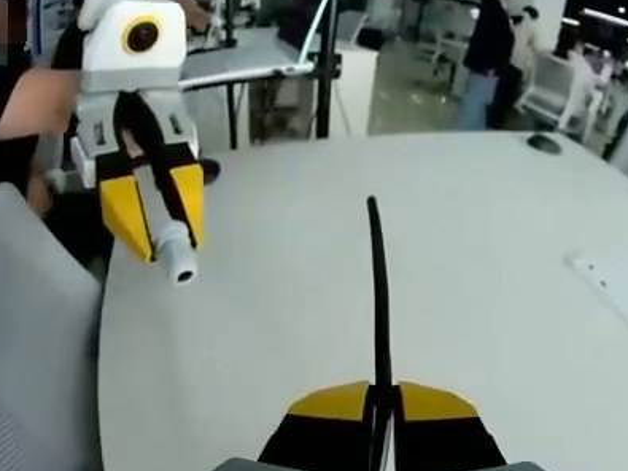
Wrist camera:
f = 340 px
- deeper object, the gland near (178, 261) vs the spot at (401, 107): The spot at (401, 107).
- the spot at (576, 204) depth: 49.9 cm.
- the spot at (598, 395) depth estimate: 21.7 cm.
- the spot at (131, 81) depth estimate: 19.1 cm.
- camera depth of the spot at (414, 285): 35.1 cm.
